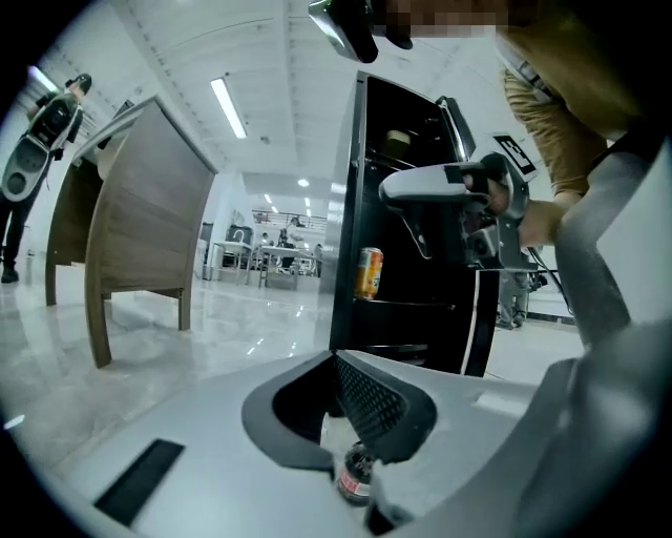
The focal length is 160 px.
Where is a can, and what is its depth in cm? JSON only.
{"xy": [370, 266], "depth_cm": 33.5}
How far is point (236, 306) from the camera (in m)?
1.128
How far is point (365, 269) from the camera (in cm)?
33.7
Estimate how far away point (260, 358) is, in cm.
46.8
